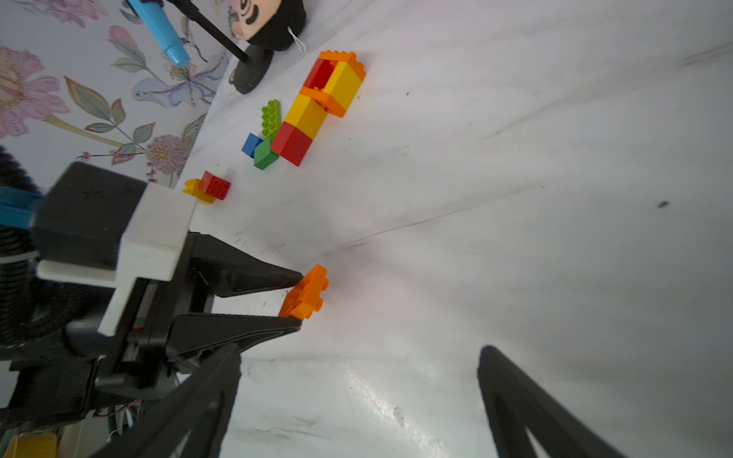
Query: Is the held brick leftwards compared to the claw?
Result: yes
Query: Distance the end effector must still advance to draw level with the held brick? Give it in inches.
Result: 2.8 inches
